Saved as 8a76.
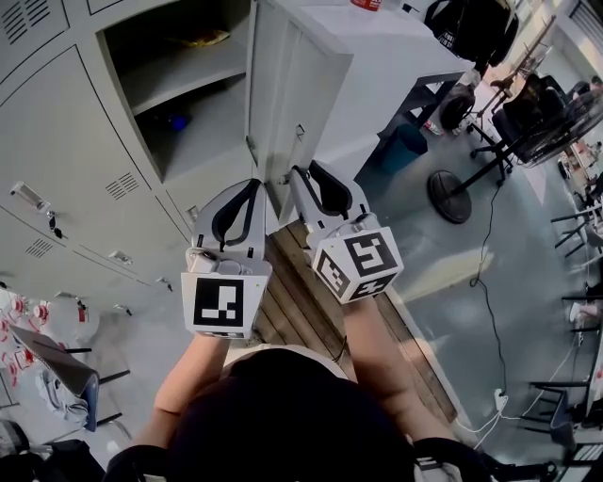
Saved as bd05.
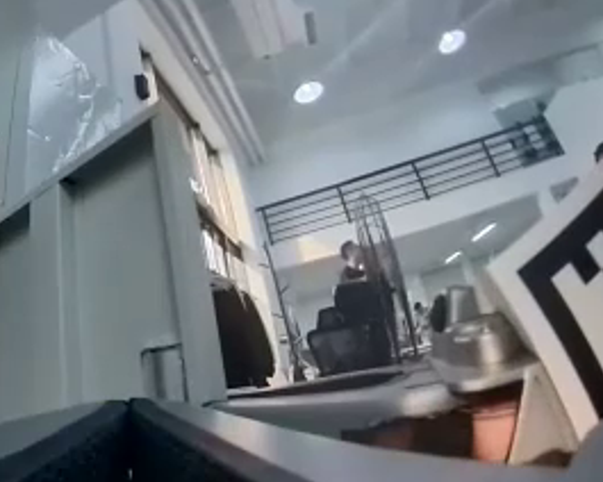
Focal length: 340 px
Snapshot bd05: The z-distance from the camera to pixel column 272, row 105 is 5.72 m.
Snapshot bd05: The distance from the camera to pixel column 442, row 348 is 0.16 m.
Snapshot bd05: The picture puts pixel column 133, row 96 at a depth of 1.97 m.
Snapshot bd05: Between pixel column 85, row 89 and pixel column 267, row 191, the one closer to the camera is pixel column 85, row 89.
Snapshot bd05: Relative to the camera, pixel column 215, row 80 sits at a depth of 4.67 m.
